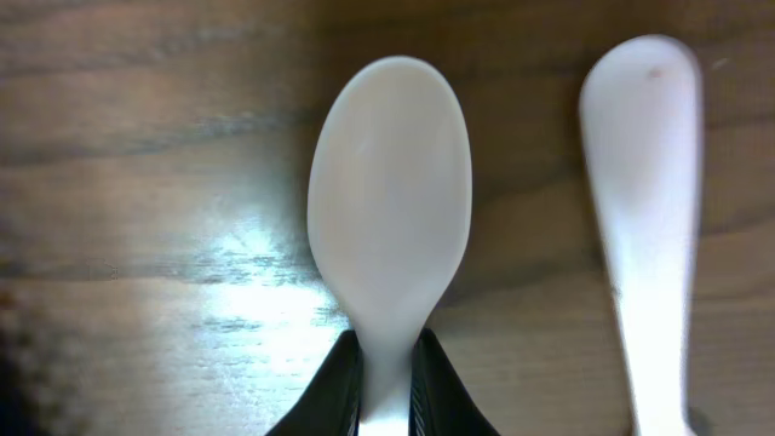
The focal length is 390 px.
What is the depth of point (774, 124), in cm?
8.5
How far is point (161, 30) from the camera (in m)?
0.08
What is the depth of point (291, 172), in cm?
8.9
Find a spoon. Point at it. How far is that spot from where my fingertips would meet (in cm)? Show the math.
Where the fingertips would meet: at (383, 360), depth ≈ 9.5 cm
Spoon: at (389, 206), depth ≈ 8.4 cm
Ahead = object depth - fingertip depth = 8.4 - 9.5 = -1.1 cm
Right of the fingertips ≈ 0.1 cm
Down from the fingertips ≈ -3.7 cm
Total distance = √(ahead² + right² + down²) = √((-1.1)² + 0.1² + (-3.7)²) = 3.9 cm
